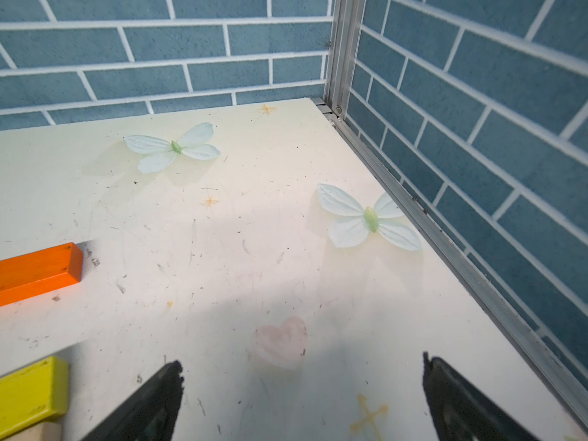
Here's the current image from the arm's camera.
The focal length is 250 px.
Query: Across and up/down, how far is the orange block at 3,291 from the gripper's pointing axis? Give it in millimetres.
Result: left: 199, then down: 21
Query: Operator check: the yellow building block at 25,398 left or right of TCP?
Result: left
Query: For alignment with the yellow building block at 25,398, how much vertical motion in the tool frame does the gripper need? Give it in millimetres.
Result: down: 44
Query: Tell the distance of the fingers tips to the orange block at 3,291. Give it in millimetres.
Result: 211
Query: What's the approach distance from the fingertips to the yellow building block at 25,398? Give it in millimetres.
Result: 15
